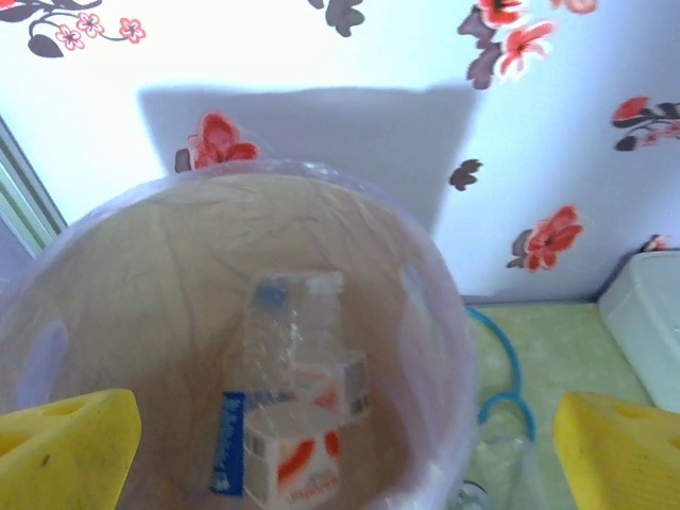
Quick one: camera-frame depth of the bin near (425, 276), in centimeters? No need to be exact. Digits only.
26
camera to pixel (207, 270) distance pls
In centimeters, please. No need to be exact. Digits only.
37
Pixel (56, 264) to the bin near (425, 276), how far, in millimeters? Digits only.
233
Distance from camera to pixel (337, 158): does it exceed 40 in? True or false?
False
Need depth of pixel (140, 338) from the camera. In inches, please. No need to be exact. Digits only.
14
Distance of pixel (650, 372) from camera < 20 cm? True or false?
False
